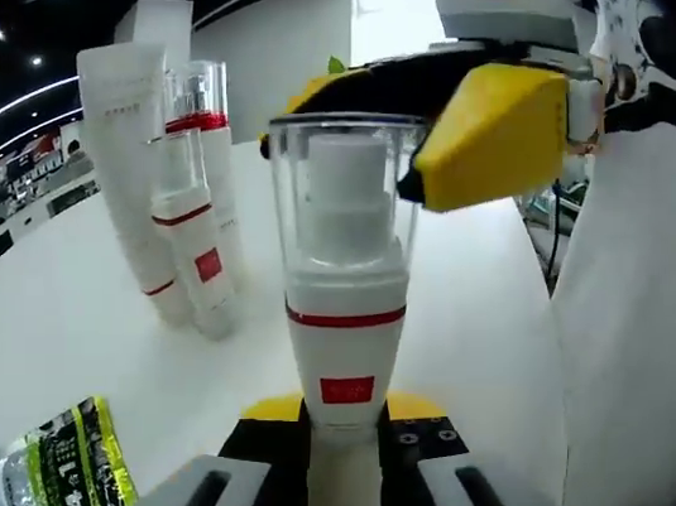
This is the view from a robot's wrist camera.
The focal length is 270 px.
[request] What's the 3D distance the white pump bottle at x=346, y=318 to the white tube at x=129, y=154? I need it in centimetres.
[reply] 13.8
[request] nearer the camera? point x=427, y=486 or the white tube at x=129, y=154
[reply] point x=427, y=486
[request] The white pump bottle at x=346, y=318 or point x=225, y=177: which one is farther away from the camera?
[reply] point x=225, y=177
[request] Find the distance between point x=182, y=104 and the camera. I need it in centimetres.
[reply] 12.6
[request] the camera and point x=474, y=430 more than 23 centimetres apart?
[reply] no
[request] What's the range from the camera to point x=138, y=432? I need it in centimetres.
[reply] 8.5
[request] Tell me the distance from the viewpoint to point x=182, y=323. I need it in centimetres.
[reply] 15.8
